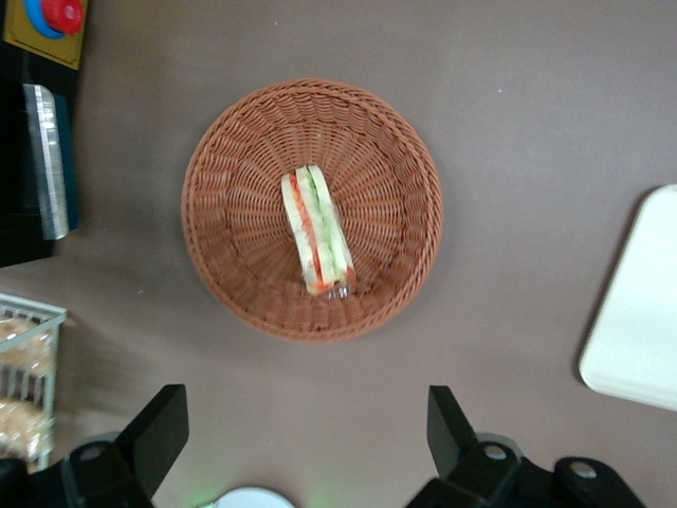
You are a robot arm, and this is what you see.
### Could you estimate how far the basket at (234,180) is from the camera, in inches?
19.8 inches

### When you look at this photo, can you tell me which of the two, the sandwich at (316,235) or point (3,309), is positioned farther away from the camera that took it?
point (3,309)

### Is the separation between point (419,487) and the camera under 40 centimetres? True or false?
false

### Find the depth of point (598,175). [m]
0.475 metres

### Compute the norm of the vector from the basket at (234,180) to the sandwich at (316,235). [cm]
15.6 centimetres

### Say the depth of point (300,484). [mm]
590 millimetres

